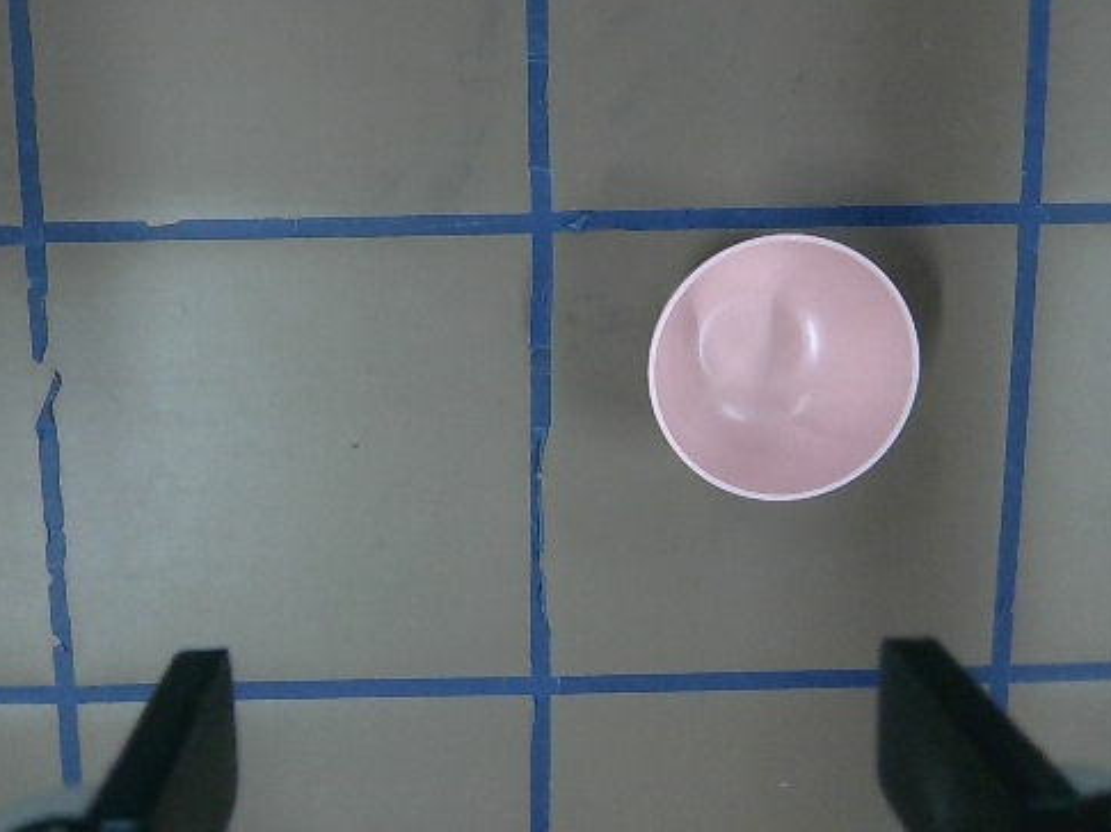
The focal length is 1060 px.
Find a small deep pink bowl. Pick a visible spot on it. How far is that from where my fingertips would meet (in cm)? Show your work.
Where the fingertips would meet: at (549, 669), depth ≈ 16.0 cm
Small deep pink bowl: at (780, 366), depth ≈ 52.1 cm
Forward = object depth − fingertip depth = 52.1 − 16.0 = 36.1 cm
Right of the fingertips ≈ 14.1 cm
Down from the fingertips ≈ -1.9 cm
Distance = √(forward² + right² + down²) = √(36.1² + 14.1² + (-1.9)²) = 38.8 cm
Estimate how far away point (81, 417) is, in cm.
52.4
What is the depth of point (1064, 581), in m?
0.54
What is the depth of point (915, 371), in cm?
47.0
